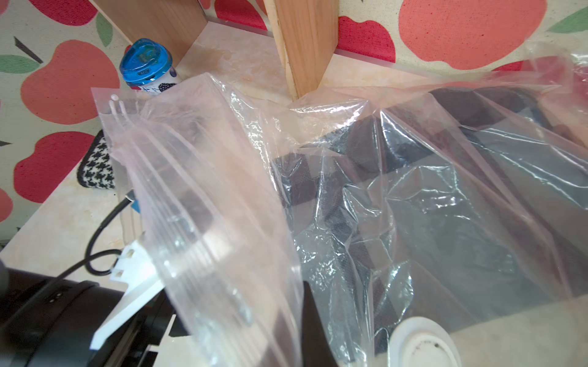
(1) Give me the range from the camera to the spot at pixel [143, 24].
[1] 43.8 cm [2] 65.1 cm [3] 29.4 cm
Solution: [1]
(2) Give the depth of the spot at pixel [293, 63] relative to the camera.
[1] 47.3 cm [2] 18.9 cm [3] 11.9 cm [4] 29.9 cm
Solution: [4]
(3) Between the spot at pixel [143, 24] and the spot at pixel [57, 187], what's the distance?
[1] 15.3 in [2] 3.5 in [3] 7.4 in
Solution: [1]
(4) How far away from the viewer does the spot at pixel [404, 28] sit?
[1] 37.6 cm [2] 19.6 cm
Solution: [1]
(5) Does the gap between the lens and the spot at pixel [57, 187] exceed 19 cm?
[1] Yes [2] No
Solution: [1]
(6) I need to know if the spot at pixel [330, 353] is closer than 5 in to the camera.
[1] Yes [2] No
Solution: [1]
